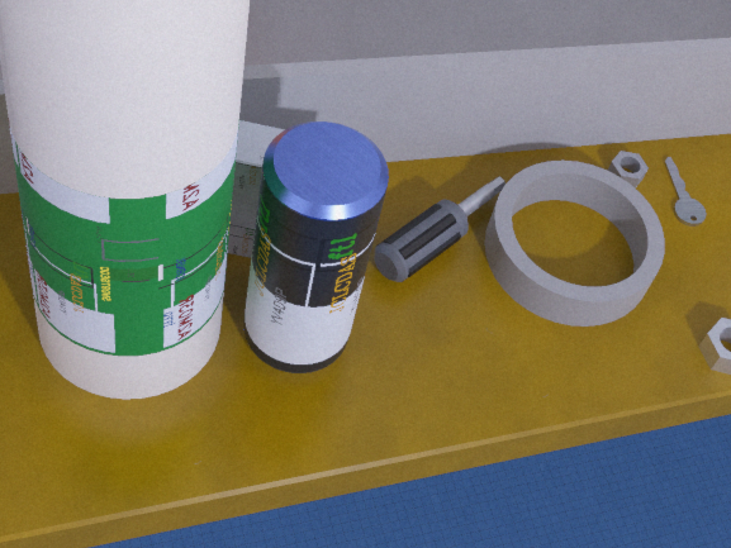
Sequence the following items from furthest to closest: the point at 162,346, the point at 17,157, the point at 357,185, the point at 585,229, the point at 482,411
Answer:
1. the point at 585,229
2. the point at 482,411
3. the point at 162,346
4. the point at 357,185
5. the point at 17,157

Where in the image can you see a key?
[684, 201]

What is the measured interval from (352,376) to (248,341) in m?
0.05

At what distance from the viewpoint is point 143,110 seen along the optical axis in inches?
16.56

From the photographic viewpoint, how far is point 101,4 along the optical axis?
388mm

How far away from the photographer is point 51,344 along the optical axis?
1.873ft

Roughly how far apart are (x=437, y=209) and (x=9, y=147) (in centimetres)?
21.9

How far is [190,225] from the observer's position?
489 mm

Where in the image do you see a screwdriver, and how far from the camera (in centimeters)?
[430, 234], 63.6 centimeters

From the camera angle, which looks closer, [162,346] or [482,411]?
[162,346]

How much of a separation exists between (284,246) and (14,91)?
0.13 metres

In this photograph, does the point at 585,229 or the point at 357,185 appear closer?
the point at 357,185

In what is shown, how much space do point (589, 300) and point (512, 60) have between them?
0.441ft

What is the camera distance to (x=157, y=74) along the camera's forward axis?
1.338 ft

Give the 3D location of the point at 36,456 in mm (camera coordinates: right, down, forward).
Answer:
(-150, 83, 561)

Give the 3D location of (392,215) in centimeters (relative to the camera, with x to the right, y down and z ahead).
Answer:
(1.5, -3.2, 67.0)

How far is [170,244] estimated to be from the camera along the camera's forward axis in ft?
1.61

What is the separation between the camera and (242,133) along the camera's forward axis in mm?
588

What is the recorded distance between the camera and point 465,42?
75.2 centimetres
